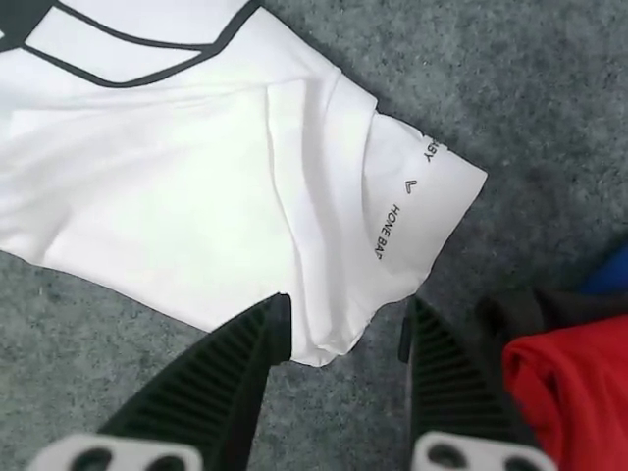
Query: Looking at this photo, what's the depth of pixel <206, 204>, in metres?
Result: Depth: 0.184 metres.
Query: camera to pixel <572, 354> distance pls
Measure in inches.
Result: Roughly 5.4 inches from the viewpoint.
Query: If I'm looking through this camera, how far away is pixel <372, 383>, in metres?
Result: Somewhere near 0.205 metres.
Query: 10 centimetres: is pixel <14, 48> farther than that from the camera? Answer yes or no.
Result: yes
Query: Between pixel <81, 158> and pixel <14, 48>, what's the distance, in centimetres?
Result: I'd say 5.0 centimetres.
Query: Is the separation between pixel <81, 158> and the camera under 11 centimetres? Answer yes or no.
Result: no
